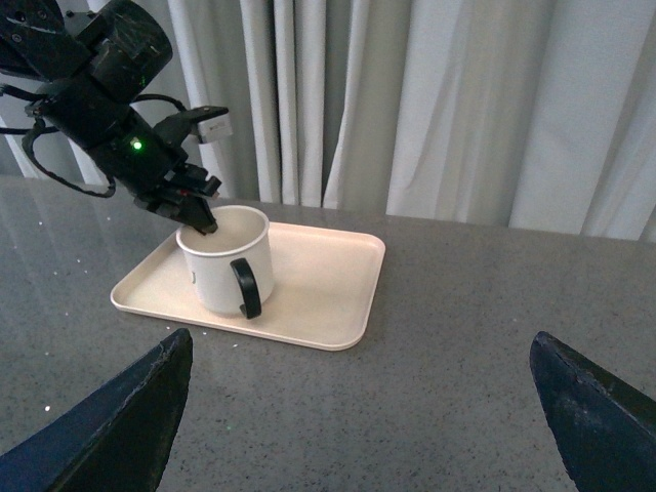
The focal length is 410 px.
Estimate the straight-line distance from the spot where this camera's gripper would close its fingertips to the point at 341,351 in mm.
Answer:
328

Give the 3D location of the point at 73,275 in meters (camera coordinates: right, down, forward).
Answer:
(-0.340, 0.032, 0.540)

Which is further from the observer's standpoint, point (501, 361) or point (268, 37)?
point (268, 37)

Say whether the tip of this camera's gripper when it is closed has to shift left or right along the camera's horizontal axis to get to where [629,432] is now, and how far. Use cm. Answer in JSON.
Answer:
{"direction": "right", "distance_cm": 4.5}

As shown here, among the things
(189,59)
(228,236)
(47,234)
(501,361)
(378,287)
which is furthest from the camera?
(47,234)

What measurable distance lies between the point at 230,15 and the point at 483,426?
23.87 inches

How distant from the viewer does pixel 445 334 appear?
43.7 centimetres

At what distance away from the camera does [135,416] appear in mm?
74

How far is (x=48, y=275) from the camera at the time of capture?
0.540 m

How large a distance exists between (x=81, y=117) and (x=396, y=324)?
35.2 cm

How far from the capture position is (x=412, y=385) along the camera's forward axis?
1.246 ft

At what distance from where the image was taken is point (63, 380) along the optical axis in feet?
1.280

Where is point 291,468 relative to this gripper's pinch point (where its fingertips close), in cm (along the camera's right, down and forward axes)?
(-3.6, 14.6, 21.4)

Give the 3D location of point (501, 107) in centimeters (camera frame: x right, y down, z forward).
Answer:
(23.3, -19.4, 54.6)

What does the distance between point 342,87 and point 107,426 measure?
0.574m

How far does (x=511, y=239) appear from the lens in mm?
606

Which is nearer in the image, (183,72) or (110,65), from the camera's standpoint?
(110,65)

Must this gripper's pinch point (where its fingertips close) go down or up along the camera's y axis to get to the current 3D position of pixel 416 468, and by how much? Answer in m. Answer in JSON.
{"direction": "down", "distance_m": 0.146}

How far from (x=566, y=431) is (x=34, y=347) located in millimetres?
501

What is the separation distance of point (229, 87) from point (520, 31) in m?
0.419

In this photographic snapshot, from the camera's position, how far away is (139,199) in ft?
1.275

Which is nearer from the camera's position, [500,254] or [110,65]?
[110,65]

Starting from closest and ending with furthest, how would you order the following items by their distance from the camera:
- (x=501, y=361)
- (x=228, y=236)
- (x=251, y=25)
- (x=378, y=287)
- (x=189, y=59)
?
1. (x=501, y=361)
2. (x=228, y=236)
3. (x=378, y=287)
4. (x=251, y=25)
5. (x=189, y=59)

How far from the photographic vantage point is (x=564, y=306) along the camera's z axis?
1.555ft

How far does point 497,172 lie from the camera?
60.5cm

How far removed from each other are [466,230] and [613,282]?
0.664 ft

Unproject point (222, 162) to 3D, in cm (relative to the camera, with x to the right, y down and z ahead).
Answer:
(-18.1, -15.2, 70.1)
